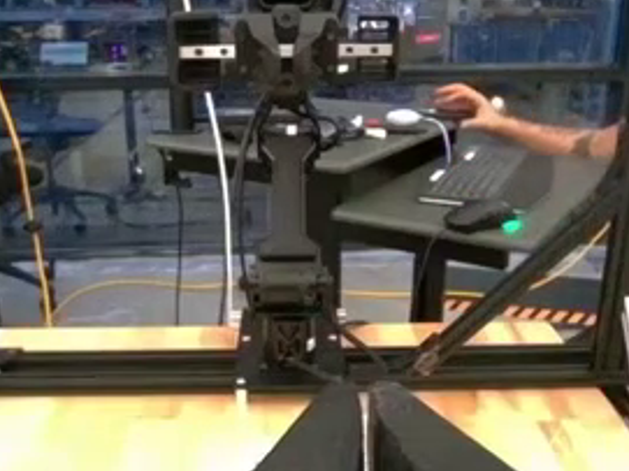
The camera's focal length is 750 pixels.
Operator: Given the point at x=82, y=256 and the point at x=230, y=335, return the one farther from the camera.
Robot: point at x=82, y=256
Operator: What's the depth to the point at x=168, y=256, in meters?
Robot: 3.53
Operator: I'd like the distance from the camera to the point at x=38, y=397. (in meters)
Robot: 0.80
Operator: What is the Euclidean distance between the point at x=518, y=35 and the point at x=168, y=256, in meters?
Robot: 2.00
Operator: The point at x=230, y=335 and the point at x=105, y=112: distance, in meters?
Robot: 2.93
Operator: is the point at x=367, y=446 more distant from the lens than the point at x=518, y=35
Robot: No
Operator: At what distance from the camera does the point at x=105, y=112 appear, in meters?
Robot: 3.62
